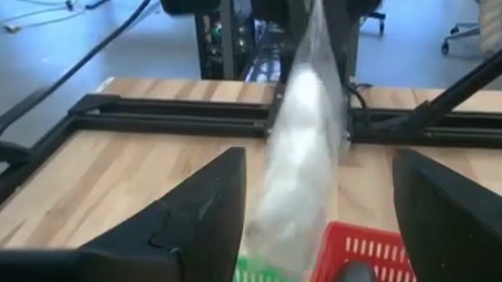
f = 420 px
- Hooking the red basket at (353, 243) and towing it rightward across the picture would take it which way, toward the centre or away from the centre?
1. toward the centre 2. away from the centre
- 2.
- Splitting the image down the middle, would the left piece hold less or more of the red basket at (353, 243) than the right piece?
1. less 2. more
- 1.
